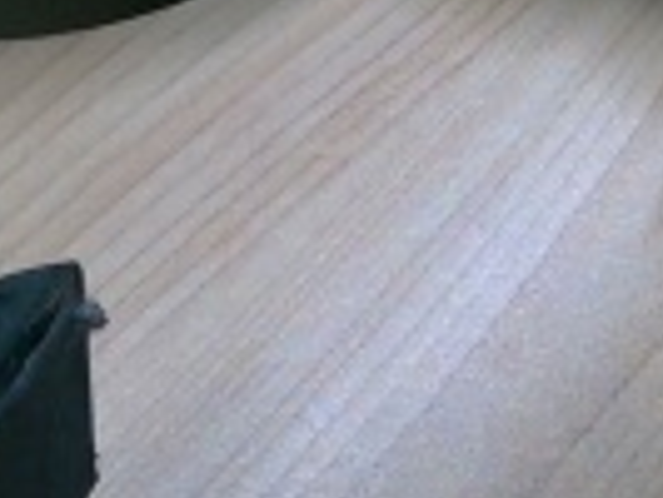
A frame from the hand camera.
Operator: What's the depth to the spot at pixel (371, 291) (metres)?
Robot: roughly 0.165 metres
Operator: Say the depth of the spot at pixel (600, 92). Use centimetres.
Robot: roughly 18.2 centimetres
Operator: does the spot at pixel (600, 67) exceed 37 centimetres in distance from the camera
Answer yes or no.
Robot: no
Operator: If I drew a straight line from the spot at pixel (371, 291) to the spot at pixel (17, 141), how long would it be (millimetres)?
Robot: roughly 74 millimetres
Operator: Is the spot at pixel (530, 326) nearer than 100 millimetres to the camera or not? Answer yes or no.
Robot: no
